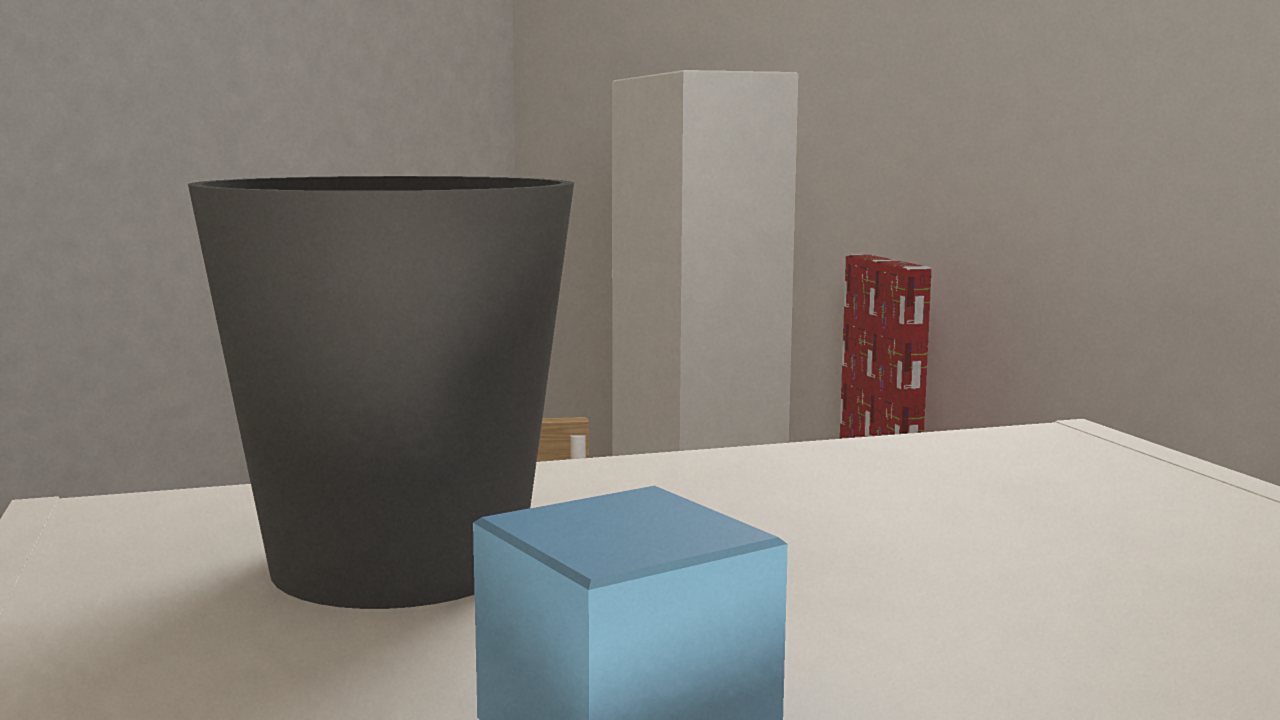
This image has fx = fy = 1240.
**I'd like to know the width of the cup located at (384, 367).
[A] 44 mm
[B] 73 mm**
B

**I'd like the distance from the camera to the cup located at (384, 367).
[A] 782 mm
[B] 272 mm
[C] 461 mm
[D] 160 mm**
B

